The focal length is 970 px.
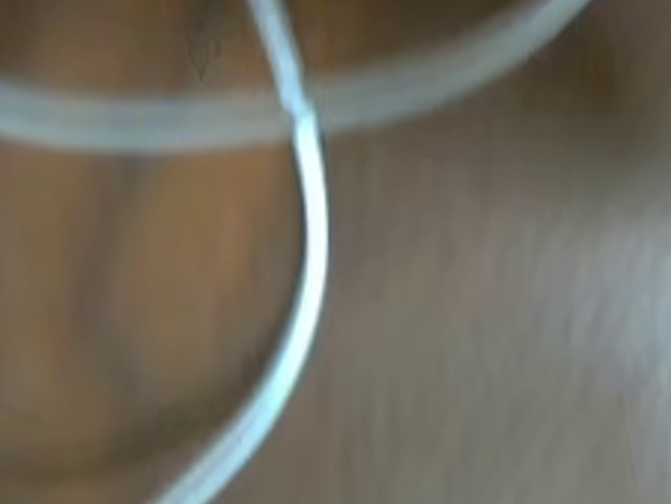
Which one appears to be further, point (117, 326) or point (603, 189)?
point (117, 326)

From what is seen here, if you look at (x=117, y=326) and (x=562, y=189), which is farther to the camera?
(x=117, y=326)

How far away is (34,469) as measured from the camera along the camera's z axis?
168 millimetres

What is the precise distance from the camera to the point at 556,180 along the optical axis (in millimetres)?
133

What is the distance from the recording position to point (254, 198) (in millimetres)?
142

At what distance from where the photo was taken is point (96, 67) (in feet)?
0.458

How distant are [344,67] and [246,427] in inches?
2.38

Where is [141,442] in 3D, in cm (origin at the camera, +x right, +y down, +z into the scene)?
(-3.2, 3.2, 16.2)

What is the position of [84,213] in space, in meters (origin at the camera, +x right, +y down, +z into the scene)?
(-0.037, -0.005, 0.148)

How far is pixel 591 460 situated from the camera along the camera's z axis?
0.485 ft

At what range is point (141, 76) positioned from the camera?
5.46 inches

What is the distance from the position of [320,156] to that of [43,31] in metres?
0.041

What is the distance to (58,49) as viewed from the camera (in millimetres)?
140

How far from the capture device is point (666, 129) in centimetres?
12.7

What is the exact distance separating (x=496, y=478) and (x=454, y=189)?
0.049 meters

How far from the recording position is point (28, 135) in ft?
0.478

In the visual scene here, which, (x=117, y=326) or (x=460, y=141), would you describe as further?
(x=117, y=326)

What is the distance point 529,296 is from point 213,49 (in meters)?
0.056

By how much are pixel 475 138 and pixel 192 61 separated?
0.040m

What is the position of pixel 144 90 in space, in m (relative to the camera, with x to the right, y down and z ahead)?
(-0.026, -0.022, 0.140)

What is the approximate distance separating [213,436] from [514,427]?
0.049m
